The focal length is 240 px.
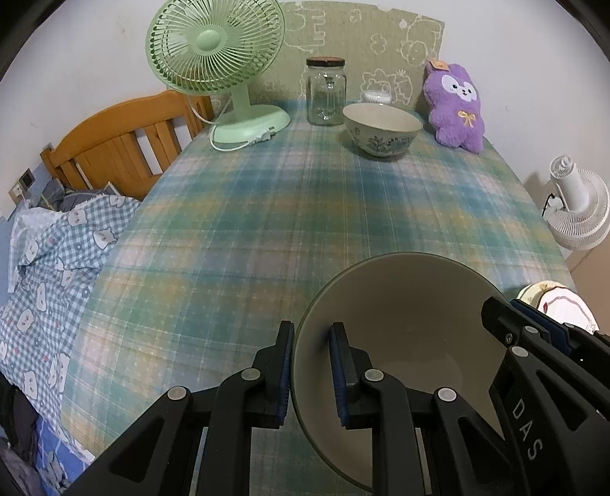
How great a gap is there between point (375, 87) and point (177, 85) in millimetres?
424

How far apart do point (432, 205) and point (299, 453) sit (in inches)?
12.41

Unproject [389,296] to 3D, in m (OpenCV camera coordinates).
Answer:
(0.047, 0.027, 0.128)

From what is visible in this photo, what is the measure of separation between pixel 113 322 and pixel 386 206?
0.35m

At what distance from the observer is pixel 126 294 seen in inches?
8.73

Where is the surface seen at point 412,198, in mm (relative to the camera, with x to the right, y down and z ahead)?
(142, -68, 297)

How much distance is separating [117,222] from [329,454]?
871 millimetres

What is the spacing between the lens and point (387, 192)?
304mm

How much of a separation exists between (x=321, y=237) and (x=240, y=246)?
88mm

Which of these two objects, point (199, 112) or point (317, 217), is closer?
point (317, 217)

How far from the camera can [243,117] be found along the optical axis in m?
0.43

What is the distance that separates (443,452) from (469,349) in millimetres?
97

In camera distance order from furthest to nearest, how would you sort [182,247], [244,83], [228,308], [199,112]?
[199,112] > [244,83] > [182,247] > [228,308]

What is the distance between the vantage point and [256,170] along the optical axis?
0.35m

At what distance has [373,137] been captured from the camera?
299mm

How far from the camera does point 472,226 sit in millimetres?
265

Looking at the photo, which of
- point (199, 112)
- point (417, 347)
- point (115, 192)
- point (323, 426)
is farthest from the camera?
point (115, 192)

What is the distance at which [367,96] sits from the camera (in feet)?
1.26

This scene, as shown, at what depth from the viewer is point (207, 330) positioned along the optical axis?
0.20m

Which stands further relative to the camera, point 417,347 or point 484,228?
point 484,228

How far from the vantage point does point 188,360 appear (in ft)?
0.59

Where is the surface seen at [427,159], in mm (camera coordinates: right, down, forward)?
(212, -158, 364)

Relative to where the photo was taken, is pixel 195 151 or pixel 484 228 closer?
pixel 484 228
